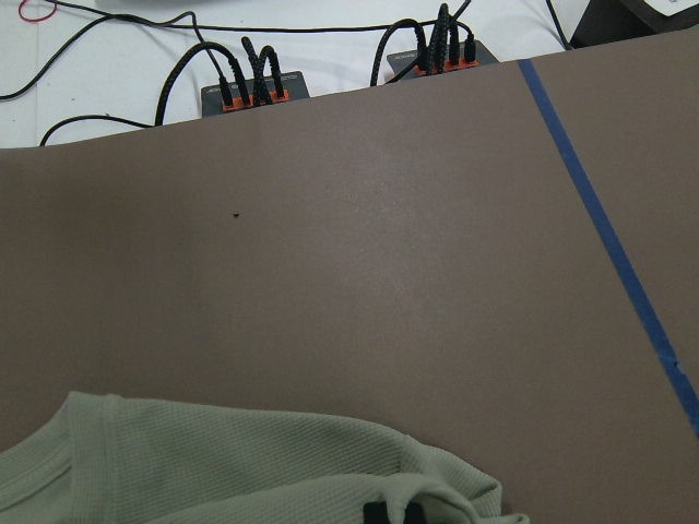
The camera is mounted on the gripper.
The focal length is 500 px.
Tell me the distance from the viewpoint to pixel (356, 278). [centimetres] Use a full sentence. In this image, the depth of pixel (356, 278) is roughly 29 cm.
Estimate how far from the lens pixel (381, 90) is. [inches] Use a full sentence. Pixel (381, 90) sits 14 in from the camera.
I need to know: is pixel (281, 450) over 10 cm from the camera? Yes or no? yes
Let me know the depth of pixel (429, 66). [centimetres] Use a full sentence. The z-distance from the camera to pixel (429, 66) is 43 cm.
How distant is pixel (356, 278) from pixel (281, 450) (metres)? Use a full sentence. The real-world distance between pixel (281, 450) and pixel (356, 278) is approximately 0.10 m.
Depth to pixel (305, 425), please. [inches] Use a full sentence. Seen from the camera, pixel (305, 425) lies at a depth of 10 in.
